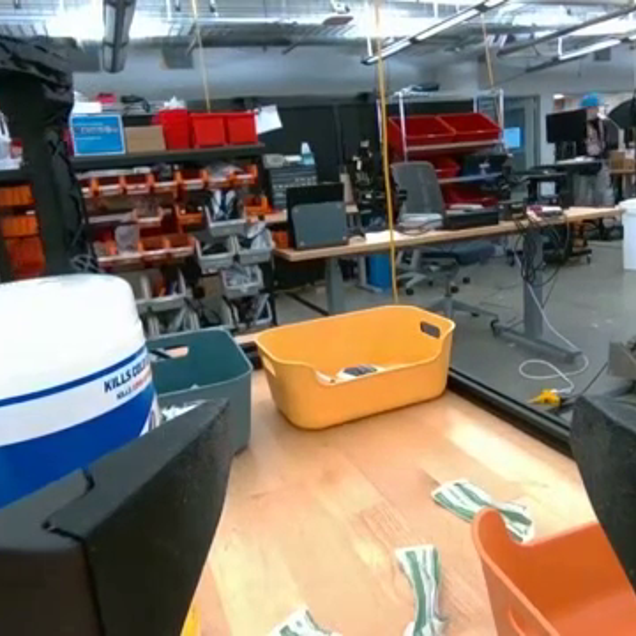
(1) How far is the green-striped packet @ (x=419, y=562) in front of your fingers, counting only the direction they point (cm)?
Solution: 19.7 cm.
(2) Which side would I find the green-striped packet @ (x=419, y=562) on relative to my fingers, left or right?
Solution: Right!
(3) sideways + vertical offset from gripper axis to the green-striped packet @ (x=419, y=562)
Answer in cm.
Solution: 3.7 cm to the right, then 22.2 cm down.
